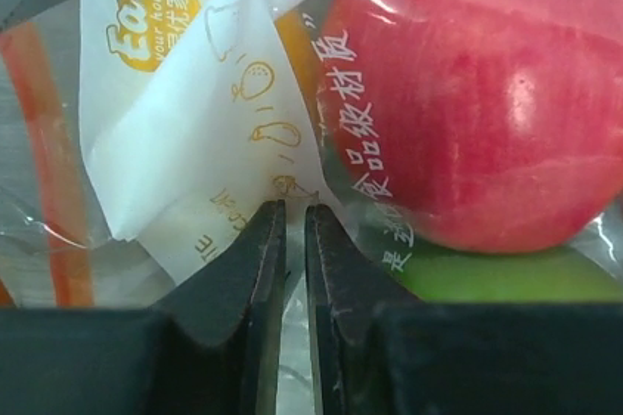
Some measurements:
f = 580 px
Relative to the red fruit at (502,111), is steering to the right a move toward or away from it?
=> toward
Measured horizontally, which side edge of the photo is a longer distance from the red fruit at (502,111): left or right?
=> left
